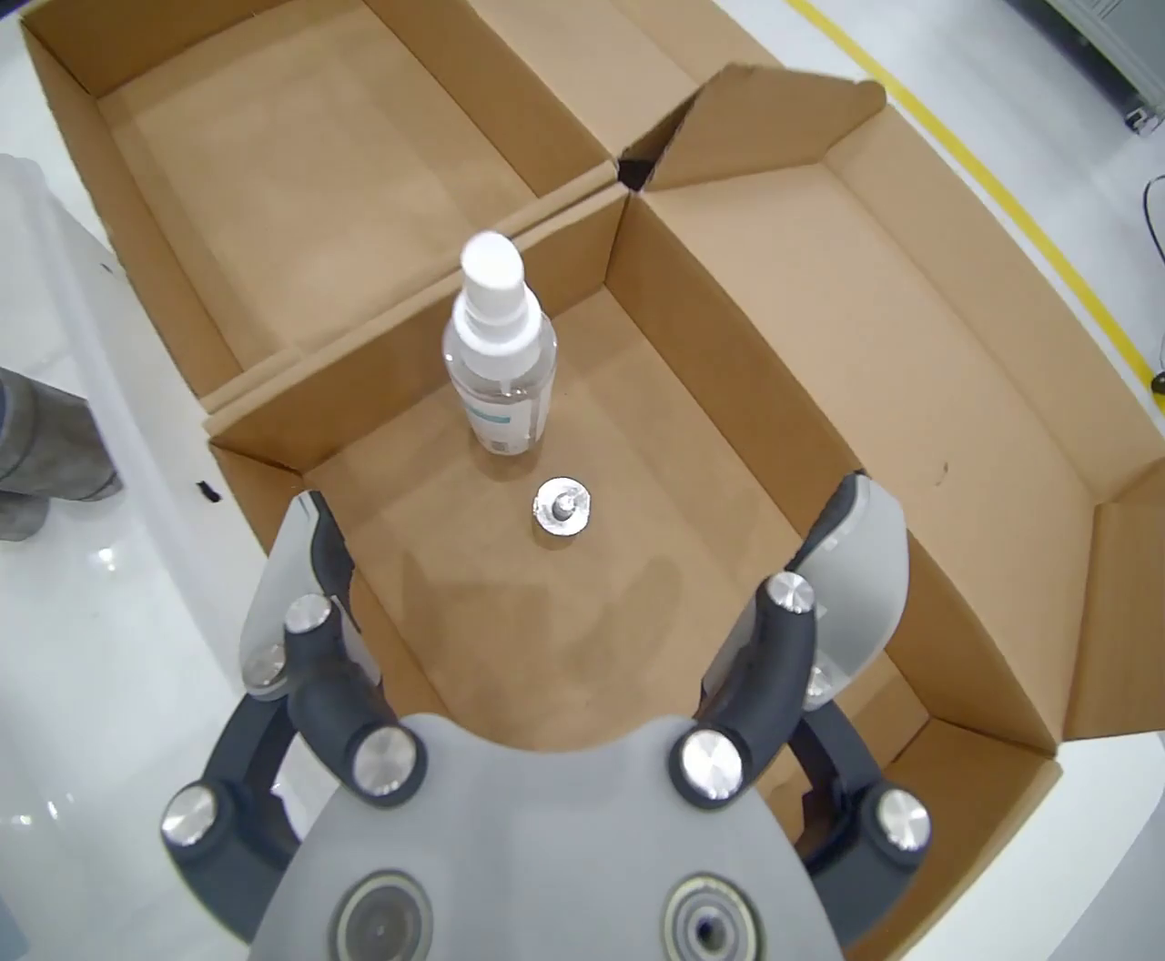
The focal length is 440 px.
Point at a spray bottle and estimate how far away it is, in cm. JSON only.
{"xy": [497, 364], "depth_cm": 13.3}
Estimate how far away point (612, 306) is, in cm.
26.1
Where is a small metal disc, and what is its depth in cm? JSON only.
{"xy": [562, 507], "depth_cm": 18.7}
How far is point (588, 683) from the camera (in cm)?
21.8
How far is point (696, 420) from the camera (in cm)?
25.1
